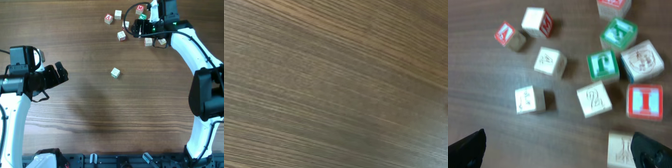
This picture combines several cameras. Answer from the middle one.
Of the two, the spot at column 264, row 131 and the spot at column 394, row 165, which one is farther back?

the spot at column 394, row 165

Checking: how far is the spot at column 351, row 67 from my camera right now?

approximately 0.279 m

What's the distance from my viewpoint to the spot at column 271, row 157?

approximately 0.257 m

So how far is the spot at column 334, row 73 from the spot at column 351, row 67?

approximately 0.016 m

